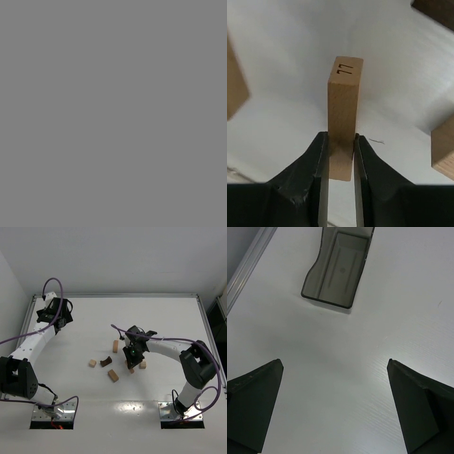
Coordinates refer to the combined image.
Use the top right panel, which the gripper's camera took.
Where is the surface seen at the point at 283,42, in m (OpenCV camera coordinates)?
(-0.034, -0.043, 0.153)

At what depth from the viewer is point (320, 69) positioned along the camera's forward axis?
0.521 ft

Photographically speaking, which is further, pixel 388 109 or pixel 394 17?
pixel 388 109

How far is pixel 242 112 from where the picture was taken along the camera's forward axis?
205 millimetres

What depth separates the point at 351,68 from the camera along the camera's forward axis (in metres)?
0.12

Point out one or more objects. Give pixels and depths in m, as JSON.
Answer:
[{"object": "slim tan bar", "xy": [344, 113], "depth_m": 0.118}]

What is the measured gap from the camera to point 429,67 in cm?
13.8

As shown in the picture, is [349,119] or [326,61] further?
[326,61]

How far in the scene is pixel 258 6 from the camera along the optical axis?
5.61 inches

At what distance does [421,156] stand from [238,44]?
0.15 meters

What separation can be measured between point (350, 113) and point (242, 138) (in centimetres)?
14.3

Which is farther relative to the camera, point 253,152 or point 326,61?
point 253,152

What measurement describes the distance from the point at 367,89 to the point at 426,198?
0.13m

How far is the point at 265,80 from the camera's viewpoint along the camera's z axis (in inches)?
6.96

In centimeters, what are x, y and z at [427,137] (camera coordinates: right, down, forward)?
(5.8, 1.6, 17.1)

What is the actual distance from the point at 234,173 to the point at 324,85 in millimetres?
161

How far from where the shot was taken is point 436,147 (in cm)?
15.2

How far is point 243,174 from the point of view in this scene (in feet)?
0.87
